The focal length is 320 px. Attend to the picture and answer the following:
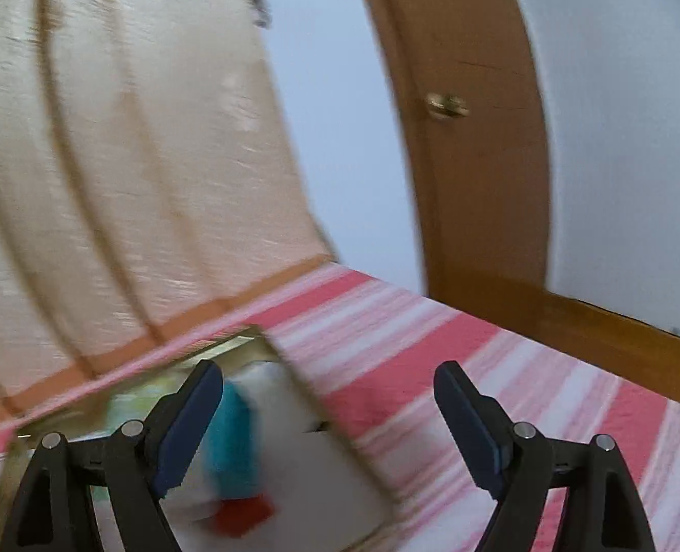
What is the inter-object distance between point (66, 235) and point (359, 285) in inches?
13.82

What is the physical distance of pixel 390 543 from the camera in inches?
4.60

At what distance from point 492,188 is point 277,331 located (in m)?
0.74

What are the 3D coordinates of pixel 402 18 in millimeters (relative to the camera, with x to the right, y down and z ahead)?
(137, -536, 483)

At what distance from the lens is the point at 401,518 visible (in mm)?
135

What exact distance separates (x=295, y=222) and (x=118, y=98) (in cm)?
27.0

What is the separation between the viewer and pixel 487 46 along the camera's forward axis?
660 mm

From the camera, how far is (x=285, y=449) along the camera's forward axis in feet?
0.61

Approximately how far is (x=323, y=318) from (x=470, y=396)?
10.31 inches

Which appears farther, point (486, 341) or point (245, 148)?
point (245, 148)

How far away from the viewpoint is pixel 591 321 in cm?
124.2

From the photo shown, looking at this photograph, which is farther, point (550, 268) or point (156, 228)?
point (550, 268)

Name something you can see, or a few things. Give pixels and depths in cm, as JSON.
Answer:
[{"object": "wooden door", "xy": [477, 172], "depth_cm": 73.0}, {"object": "teal block", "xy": [236, 443], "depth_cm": 13.8}]

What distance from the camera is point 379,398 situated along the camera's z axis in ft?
0.74

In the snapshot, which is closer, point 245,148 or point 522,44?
point 245,148

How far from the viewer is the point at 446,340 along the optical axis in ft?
0.87

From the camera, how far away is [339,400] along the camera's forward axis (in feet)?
0.76

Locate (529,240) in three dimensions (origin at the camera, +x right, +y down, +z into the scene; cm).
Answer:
(72.0, -13.7, 103.5)
